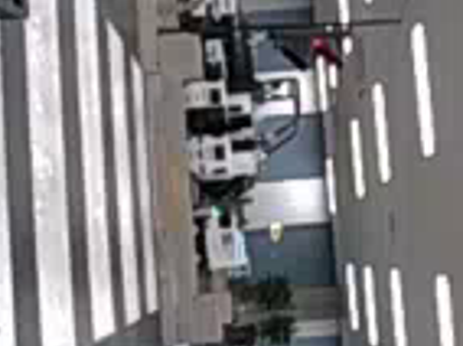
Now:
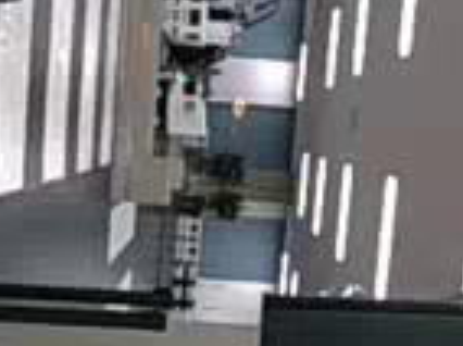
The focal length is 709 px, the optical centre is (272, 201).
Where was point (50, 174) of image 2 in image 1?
[101, 331]
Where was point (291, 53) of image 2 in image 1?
[318, 170]
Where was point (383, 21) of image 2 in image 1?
[401, 124]
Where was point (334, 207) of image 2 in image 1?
[387, 315]
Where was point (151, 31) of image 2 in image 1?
[179, 173]
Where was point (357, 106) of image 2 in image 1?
[391, 210]
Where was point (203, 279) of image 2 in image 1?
out of view
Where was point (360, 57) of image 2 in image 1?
[385, 162]
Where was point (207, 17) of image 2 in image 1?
[230, 150]
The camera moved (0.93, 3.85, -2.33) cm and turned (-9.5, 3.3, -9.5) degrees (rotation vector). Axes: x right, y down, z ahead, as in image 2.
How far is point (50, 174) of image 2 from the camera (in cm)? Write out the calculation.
In image 1: (101, 331)
Lens distortion: small
Without the rotation = (101, 331) rotated by (9.5, -3.3, 9.5) degrees = (50, 180)
Parallax in y = 180 - 174 = 6 px, too small to triangulate
Depth ~ 402.4 cm
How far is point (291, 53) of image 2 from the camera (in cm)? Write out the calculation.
In image 1: (318, 170)
Lens distortion: small
Without the rotation = (318, 170) rotated by (9.5, -3.3, 9.5) degrees = (292, 56)
Parallax in y = 56 - 53 = 3 px, too small to triangulate
Depth ~ 974.1 cm
